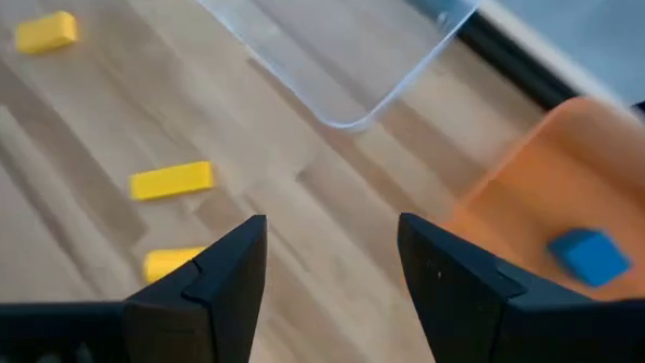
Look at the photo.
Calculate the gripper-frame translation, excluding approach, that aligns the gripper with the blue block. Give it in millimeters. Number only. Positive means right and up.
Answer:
+189, -87
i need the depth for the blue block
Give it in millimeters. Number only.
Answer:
244
